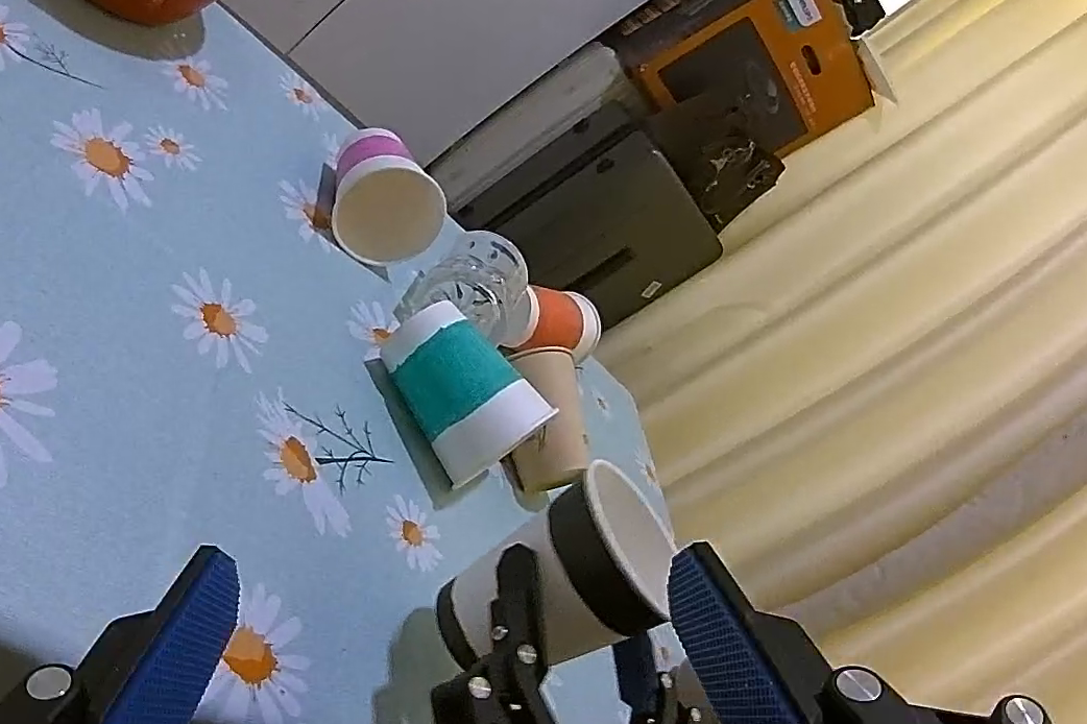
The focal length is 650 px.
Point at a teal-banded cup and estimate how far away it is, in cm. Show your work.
Location: (468, 400)
Opposite edges: (407, 320), (508, 452)
Apparent size = sqrt((508 - 407)^2 + (452 - 320)^2) = 166 px
Actual size ≈ 9.2 cm
Depth = focal length * actual size / apparent size = 650 * 9.2 / 166 = 36.0 cm
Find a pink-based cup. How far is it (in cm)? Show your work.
Location: (388, 207)
Opposite edges: (335, 196), (443, 196)
Apparent size = 443 - 335 = 108 px
Actual size ≈ 7.0 cm
Depth = focal length * actual size / apparent size = 650 * 7.0 / 108 = 42.1 cm
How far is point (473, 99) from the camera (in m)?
1.60
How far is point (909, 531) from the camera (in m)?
0.84
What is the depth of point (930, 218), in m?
1.06
